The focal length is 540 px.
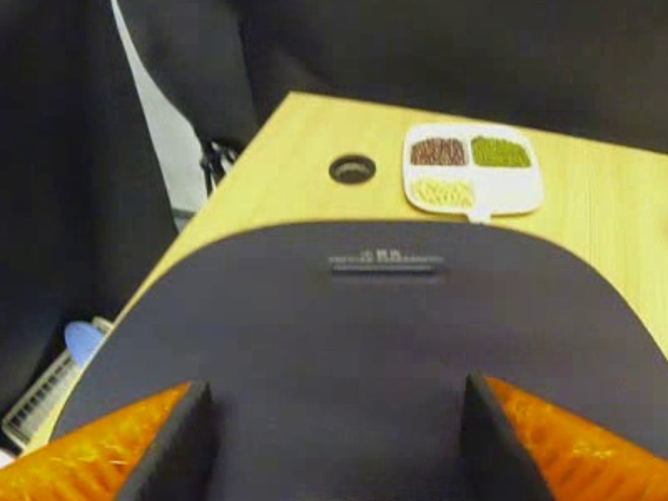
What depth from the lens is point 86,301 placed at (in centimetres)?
107.5

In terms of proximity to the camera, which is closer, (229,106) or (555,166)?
(555,166)

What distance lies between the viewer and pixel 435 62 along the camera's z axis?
26.53 inches

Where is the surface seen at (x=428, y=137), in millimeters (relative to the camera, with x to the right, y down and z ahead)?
(122, -163, 663)

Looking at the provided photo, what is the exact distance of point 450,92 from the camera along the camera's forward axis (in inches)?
27.60

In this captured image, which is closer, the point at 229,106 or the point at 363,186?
the point at 363,186

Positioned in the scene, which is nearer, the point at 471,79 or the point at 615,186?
the point at 615,186

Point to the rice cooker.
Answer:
[366,361]

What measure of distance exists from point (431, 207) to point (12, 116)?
642 mm

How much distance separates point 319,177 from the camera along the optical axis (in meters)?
0.665

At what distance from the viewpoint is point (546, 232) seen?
539 mm

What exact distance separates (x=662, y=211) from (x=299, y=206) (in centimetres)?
43.3

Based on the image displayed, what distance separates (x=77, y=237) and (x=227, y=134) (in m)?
0.394

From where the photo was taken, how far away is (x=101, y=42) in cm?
82.6

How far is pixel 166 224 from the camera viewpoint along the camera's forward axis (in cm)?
130.4

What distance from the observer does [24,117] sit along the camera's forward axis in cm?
72.3

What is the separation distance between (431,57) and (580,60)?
0.204m

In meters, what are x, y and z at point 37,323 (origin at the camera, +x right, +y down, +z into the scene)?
(-0.575, 0.179, 0.926)
